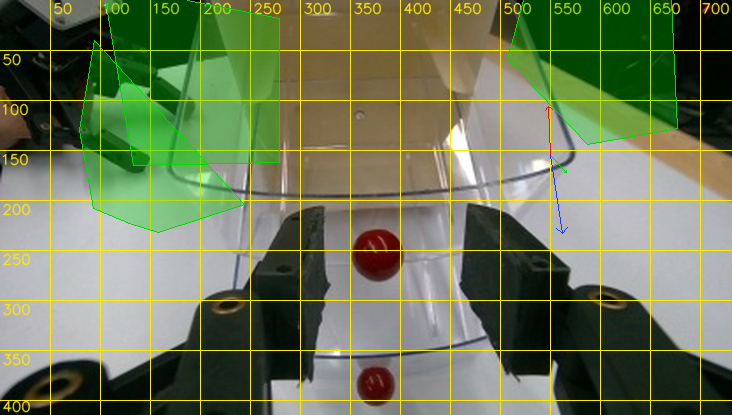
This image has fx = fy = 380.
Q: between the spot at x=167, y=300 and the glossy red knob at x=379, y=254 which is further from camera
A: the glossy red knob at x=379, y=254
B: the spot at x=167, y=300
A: B
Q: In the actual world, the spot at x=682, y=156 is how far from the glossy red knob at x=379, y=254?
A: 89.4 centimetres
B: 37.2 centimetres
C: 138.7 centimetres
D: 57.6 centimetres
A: B
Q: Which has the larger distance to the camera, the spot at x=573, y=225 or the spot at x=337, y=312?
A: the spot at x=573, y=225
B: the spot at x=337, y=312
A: A
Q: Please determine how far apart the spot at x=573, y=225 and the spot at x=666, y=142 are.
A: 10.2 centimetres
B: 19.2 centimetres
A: B
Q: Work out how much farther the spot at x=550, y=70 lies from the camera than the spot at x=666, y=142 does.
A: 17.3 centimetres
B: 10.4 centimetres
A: B
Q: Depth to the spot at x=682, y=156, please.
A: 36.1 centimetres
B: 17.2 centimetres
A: A
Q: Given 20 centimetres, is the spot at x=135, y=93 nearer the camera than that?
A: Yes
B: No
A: B
